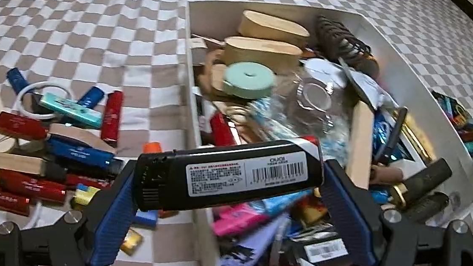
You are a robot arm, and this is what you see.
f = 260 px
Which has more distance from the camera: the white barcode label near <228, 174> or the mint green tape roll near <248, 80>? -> The mint green tape roll
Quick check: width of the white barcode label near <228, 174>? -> 0.5 in
